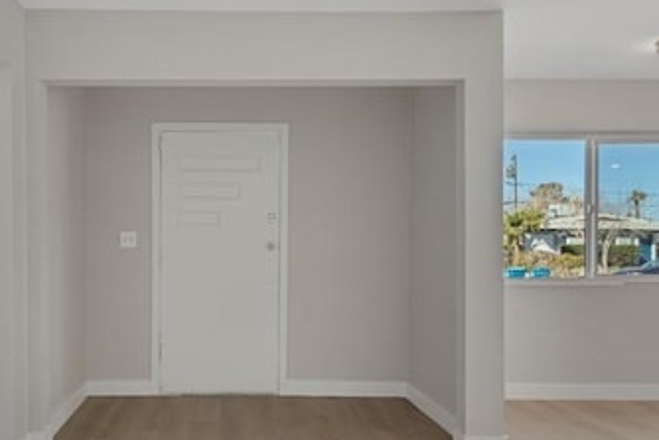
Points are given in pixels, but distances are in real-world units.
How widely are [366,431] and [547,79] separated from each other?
3.23m

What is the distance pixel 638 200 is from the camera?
5.86m

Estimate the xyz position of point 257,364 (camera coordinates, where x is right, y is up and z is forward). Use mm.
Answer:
(-593, -1171, 5191)

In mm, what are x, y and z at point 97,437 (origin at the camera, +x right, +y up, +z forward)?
(-1497, -1405, 3967)

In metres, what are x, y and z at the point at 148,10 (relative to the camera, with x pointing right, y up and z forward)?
(-1.09, 1.25, 3.84)

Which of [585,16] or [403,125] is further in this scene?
[403,125]

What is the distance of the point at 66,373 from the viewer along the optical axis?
433 centimetres

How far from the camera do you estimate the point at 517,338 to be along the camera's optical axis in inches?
219

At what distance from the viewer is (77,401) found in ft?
15.2

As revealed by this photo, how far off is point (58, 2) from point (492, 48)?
2580 mm

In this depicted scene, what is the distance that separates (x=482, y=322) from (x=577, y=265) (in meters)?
2.04

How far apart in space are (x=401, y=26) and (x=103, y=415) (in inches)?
130

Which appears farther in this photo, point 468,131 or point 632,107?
point 632,107

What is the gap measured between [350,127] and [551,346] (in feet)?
7.98

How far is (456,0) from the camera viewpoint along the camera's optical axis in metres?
3.95

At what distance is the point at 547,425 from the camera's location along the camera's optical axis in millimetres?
4770

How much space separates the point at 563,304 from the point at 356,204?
189cm

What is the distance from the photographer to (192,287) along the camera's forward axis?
202 inches

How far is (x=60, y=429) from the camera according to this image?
4.06 metres

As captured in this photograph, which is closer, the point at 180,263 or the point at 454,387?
the point at 454,387

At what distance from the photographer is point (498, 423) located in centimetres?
402
